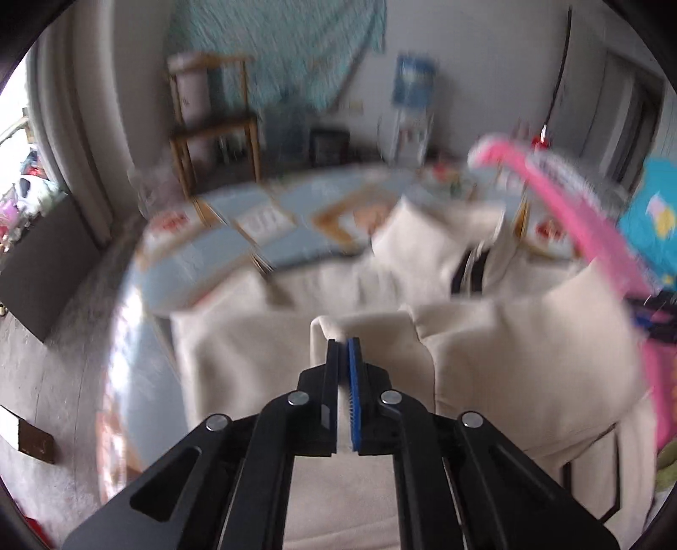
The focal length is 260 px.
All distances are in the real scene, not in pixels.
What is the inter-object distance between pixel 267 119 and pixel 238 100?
275mm

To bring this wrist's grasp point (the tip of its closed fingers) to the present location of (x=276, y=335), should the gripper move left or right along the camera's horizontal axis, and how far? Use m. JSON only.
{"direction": "left", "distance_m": 0.047}

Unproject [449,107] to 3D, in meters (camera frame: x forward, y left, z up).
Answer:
(1.430, -0.802, 1.282)

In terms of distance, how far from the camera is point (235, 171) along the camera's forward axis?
136.3 cm

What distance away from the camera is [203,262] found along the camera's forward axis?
0.261 meters

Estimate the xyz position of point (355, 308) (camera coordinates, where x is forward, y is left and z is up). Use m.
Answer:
(0.223, -0.015, -0.020)

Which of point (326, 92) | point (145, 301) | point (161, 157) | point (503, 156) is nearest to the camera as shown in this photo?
point (145, 301)

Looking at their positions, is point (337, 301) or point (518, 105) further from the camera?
point (518, 105)

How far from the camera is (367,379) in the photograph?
0.090 meters

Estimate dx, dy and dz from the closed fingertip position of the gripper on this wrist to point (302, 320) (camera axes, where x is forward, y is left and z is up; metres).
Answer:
(0.074, 0.028, 0.006)

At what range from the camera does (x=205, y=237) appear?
0.288m

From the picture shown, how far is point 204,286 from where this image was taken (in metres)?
0.241

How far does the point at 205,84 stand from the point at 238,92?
228 millimetres

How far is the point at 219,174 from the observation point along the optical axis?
52.73 inches

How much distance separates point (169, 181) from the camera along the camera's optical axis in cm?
101.4

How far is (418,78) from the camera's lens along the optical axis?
112.6cm

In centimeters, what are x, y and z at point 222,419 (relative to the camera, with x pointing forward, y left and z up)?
(6.4, 3.4, -4.0)

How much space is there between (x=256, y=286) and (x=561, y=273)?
1.236 feet

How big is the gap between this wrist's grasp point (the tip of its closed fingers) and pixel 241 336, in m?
0.089

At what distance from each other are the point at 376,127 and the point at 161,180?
1397 mm

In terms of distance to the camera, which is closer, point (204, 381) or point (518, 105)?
point (204, 381)

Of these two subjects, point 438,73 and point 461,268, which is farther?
point 438,73

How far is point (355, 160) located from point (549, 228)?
142.3 centimetres

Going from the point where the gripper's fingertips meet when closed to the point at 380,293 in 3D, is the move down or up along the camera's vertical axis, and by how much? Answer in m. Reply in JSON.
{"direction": "up", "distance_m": 0.027}

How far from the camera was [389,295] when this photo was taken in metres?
0.234

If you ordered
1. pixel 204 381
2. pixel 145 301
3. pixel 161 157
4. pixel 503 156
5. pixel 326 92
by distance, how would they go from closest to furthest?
pixel 204 381, pixel 145 301, pixel 503 156, pixel 161 157, pixel 326 92

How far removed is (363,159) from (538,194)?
4.466 feet
